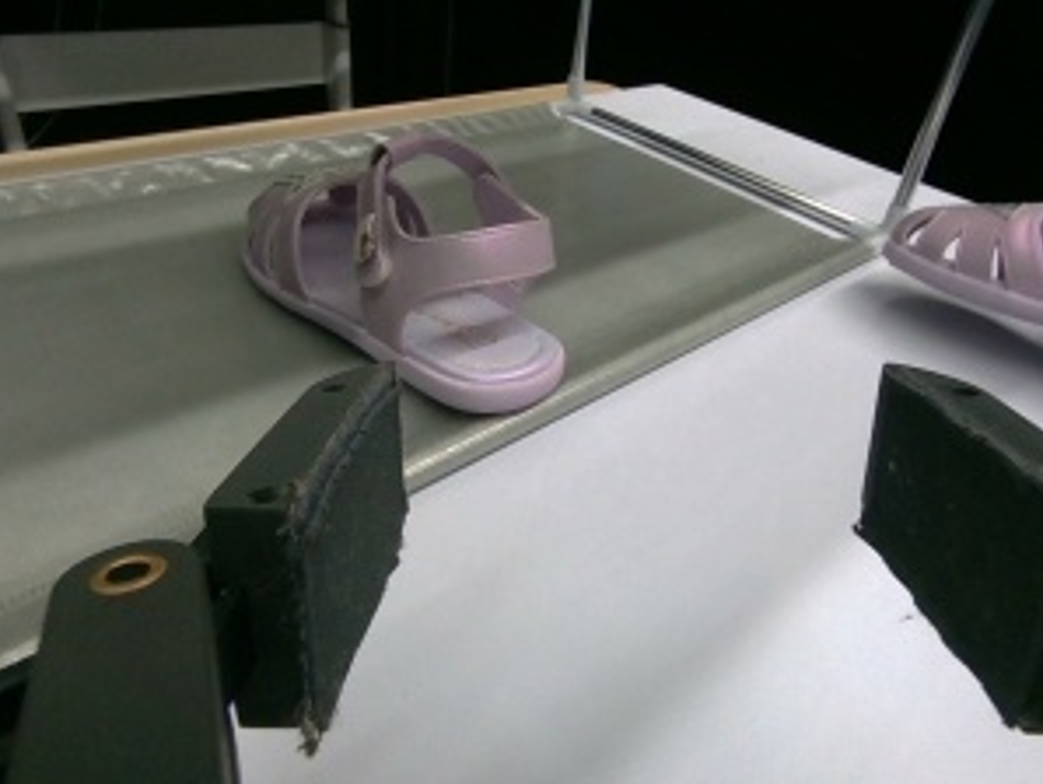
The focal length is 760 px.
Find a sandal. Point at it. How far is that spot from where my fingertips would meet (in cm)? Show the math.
Where the fingertips would meet: pixel (635, 414), depth: about 11.4 cm
Sandal: pixel (414, 288), depth: about 24.6 cm
Forward = object depth - fingertip depth = 24.6 - 11.4 = 13.2 cm
Right of the fingertips: about -6.0 cm
Down from the fingertips: about -3.2 cm
Total distance = sqrt(forward^2 + right^2 + down^2) = sqrt(13.2^2 + (-6.0)^2 + (-3.2)^2) = 14.8 cm
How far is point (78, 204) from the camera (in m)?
0.351
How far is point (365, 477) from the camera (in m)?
0.087
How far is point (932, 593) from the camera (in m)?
0.089
